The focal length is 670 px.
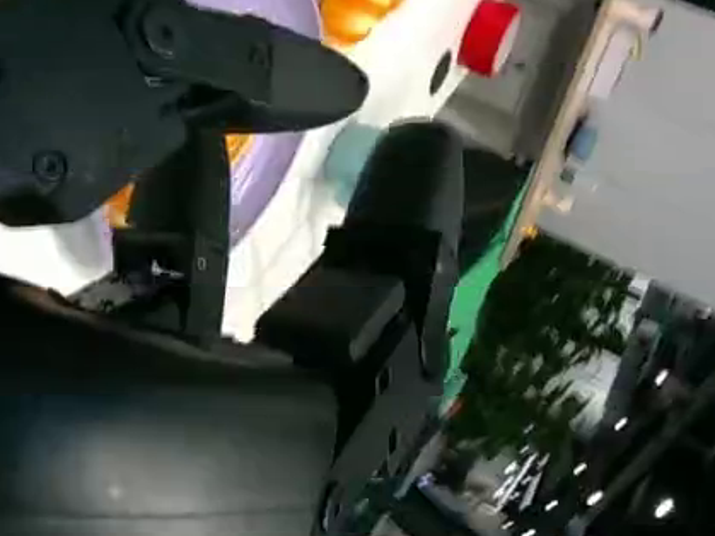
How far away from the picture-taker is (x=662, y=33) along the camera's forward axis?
212.5 centimetres

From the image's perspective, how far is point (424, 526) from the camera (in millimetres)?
998

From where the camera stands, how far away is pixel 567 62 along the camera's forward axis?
231.5cm

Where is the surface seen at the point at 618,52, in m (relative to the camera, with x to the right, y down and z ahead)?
(0.849, -0.705, 2.150)

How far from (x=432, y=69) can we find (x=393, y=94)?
0.114 meters

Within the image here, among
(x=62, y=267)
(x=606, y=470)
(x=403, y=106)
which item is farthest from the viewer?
(x=606, y=470)

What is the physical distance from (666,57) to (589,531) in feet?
12.906

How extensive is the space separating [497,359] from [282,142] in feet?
13.658

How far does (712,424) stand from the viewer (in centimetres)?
459.5

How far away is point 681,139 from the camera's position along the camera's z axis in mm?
2330

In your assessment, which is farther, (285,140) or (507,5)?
(507,5)

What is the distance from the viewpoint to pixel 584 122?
2421 mm

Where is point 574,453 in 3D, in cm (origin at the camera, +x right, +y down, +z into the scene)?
(159.2, 136.1, 499.0)

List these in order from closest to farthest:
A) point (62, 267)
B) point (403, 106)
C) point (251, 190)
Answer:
point (62, 267)
point (251, 190)
point (403, 106)

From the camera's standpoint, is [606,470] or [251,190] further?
[606,470]

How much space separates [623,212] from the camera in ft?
8.645

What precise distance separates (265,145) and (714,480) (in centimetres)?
510.0

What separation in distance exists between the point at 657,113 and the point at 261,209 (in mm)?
2201

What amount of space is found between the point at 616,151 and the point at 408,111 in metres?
1.922

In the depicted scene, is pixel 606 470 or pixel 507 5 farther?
pixel 606 470

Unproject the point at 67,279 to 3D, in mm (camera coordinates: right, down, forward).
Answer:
(-151, 6, 347)

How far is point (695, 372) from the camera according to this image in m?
4.602

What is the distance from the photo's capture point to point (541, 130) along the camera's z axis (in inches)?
97.59
